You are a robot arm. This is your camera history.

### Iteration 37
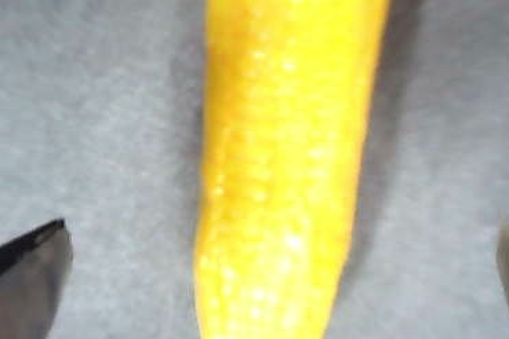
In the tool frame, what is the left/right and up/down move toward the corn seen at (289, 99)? 0.2 centimetres to the left and 2.6 centimetres up
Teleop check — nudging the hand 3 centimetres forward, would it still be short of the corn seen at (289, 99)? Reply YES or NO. NO

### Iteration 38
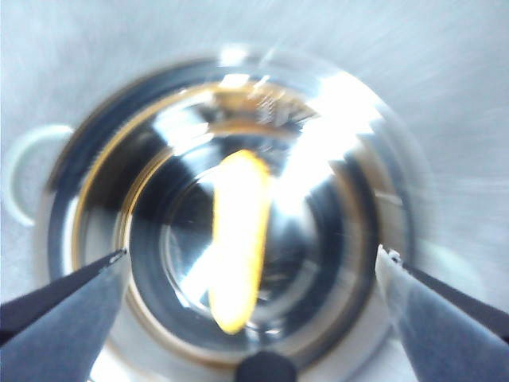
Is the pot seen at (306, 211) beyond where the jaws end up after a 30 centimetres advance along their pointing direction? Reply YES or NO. NO

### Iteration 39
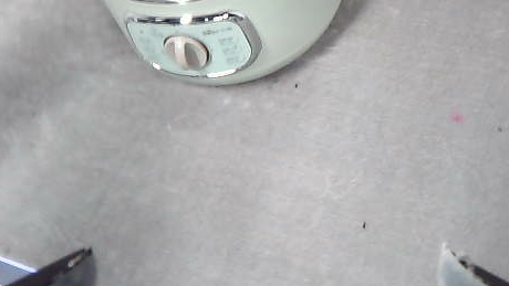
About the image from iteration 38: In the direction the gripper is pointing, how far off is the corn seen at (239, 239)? approximately 11.2 centimetres
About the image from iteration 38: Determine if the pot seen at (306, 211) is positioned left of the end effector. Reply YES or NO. NO
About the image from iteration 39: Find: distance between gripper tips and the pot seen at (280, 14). approximately 34.4 centimetres
